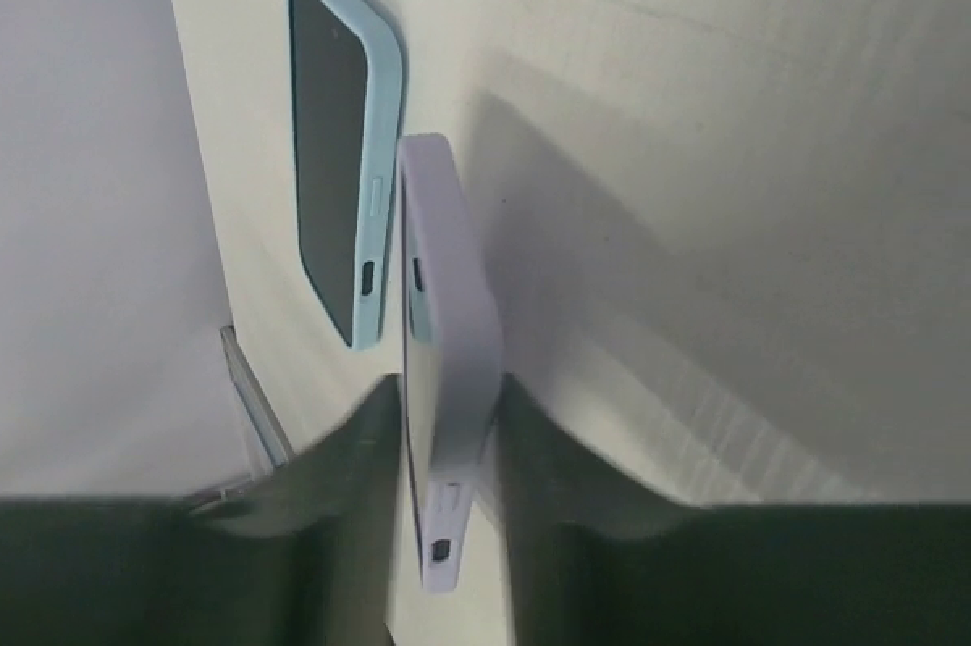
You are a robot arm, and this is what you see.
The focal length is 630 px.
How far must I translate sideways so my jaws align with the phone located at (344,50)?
Left by 35 mm
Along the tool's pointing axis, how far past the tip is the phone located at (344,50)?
113 mm
